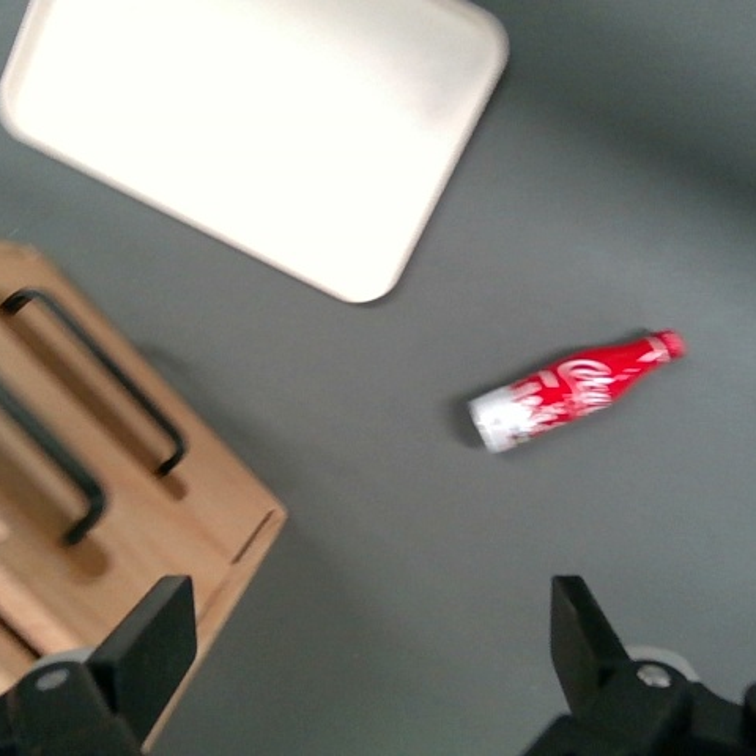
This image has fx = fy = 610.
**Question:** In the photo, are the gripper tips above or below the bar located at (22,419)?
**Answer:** below

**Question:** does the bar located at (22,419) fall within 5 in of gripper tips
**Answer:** no

